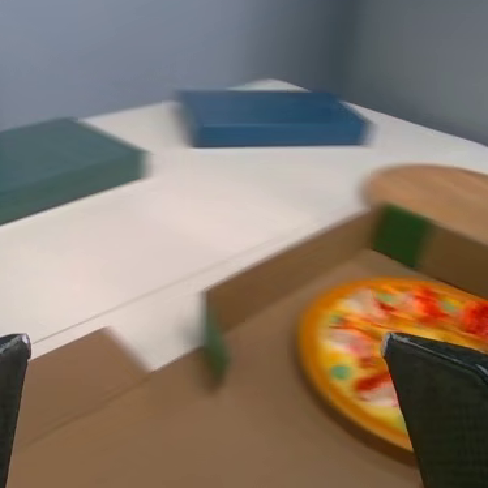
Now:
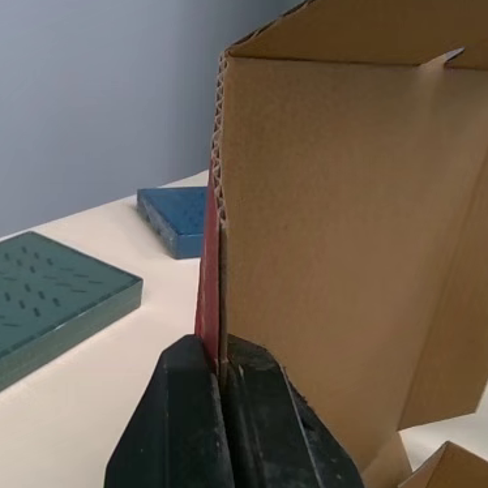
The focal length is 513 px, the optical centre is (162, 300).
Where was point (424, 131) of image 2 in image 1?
out of view
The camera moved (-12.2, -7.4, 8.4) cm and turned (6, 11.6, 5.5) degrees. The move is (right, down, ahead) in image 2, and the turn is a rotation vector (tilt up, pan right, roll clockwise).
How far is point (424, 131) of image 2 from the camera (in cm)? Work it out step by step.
Match in image 1: out of view, so can't triangulate
Depth by eye ≈ 18.6 cm
